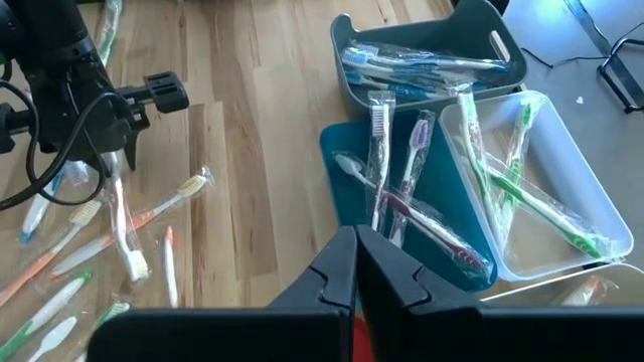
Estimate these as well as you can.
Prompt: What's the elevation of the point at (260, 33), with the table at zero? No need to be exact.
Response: 0cm

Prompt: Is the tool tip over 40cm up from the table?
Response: no

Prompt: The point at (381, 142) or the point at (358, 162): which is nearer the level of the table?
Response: the point at (358, 162)

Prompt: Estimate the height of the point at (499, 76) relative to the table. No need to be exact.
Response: 6cm

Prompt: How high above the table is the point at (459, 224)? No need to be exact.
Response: 6cm

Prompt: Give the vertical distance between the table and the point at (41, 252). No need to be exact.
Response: 0cm

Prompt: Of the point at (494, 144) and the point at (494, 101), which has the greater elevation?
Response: the point at (494, 101)

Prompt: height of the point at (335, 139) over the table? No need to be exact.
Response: 5cm

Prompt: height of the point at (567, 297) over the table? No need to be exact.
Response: 6cm

